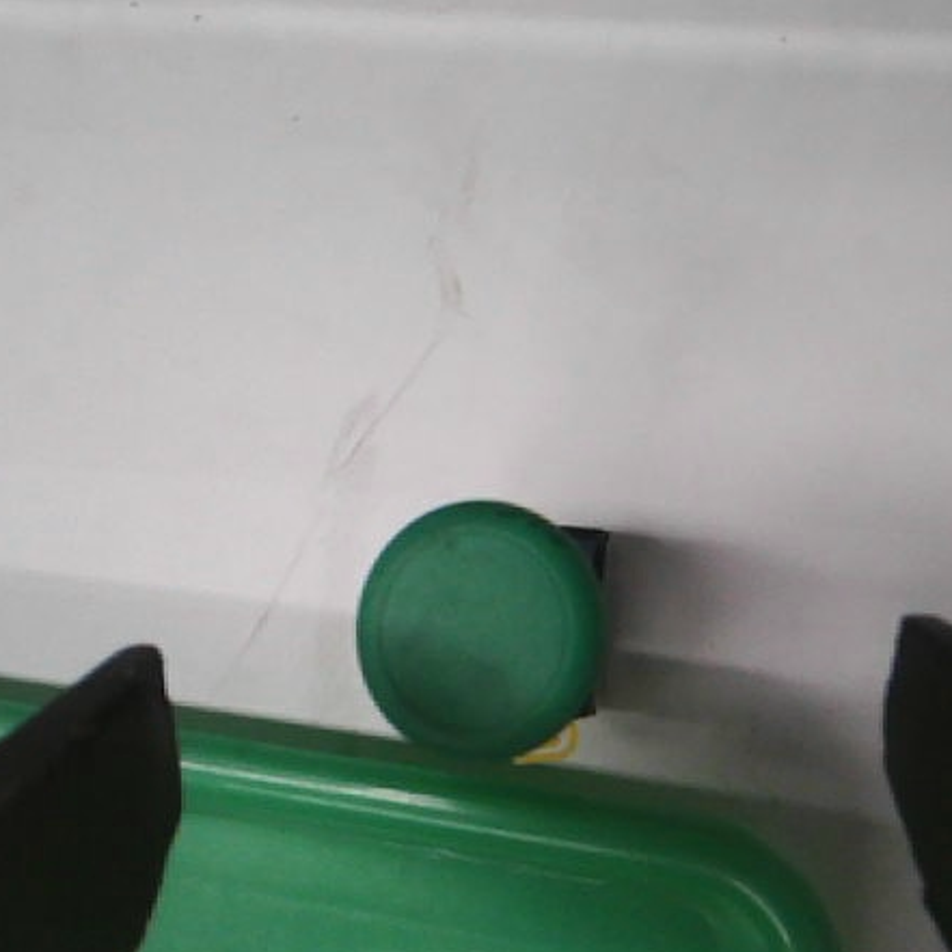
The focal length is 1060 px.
Operator: Compared with panning left, does panning the camera right carry less or more chance of the green tray at (327, 847) blocking the middle of the view?
Robot: less
Operator: Suppose a half-photo thumbnail must include the part of the green tray at (327, 847). Which half, right or left, should it show?
Robot: left
